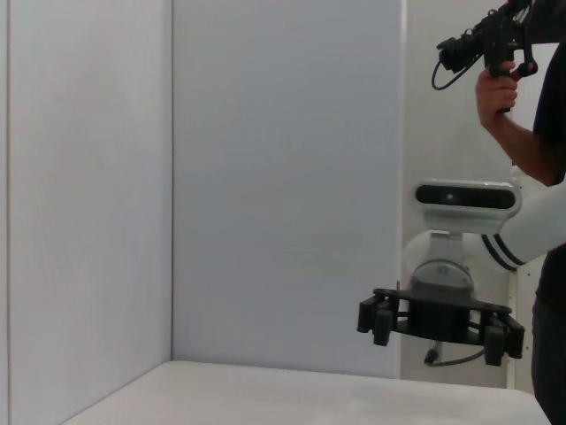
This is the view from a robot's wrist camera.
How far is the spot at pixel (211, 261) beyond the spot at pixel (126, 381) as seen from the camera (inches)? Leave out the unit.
5.3

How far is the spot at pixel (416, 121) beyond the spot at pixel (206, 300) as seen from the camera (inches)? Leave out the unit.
33.3

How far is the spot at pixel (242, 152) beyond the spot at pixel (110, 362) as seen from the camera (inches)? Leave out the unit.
6.4

